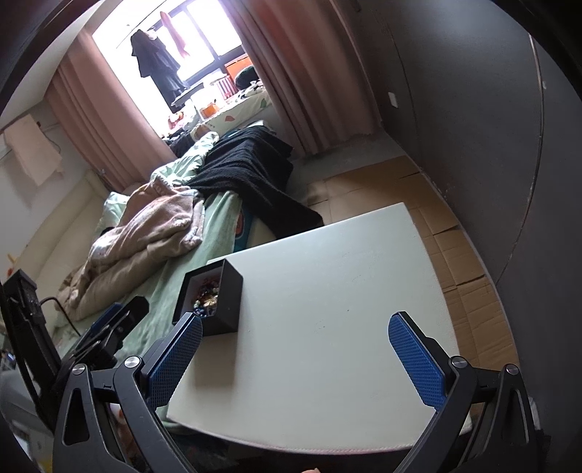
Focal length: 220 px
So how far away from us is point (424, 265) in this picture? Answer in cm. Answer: 26.4
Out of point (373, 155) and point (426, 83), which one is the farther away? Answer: point (373, 155)
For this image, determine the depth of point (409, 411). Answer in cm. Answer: 16.5
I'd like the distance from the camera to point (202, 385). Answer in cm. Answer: 28.6
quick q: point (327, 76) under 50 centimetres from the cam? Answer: Nope.
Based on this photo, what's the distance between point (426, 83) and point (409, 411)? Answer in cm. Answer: 93.1
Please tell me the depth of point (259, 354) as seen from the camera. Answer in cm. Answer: 29.1
